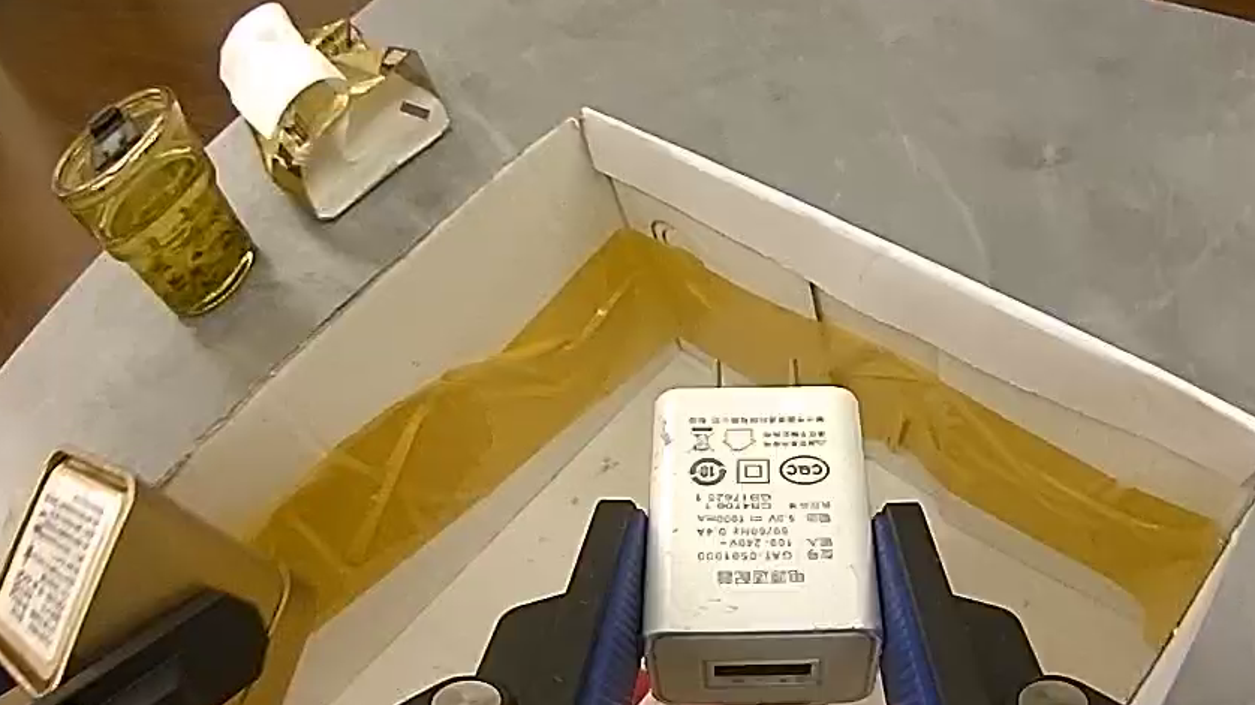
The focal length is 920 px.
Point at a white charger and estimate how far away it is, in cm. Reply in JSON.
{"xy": [760, 609], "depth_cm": 10.7}
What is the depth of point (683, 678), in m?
0.111
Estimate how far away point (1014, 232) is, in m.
0.378
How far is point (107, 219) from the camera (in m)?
0.397
